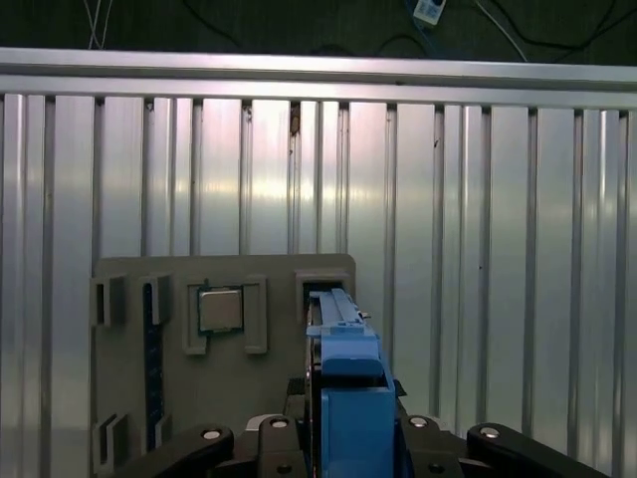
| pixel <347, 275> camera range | 31.0 centimeters |
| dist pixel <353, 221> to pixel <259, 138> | 10.3 centimeters |
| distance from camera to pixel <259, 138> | 32.5 centimeters |
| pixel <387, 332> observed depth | 32.8 centimeters |
